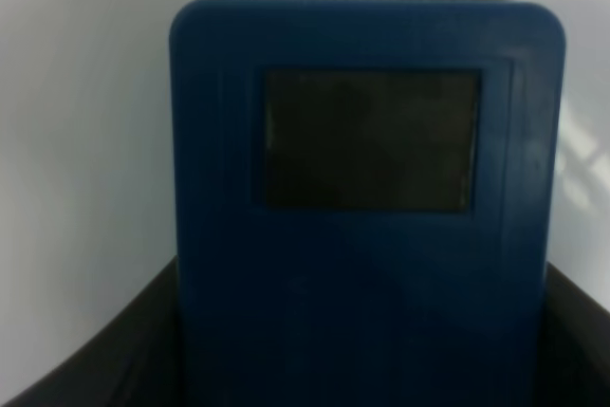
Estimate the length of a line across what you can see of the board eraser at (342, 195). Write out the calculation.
Real size ≈ 5.4 cm
Edges: (177, 195), (550, 195)
Apparent size = 550 − 177 = 373 px
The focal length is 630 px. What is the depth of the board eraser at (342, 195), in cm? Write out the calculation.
Distance from the camera = focal length × real size ÷ apparent size = 630 × 5.4 ÷ 373 = 9.1 cm
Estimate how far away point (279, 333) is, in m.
0.096
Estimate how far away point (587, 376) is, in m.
0.085
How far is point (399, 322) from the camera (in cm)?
9.6
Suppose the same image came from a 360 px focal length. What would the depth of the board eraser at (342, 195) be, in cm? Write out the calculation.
Distance from the camera = focal length × real size ÷ apparent size = 360 × 5.4 ÷ 373 = 5.2 cm
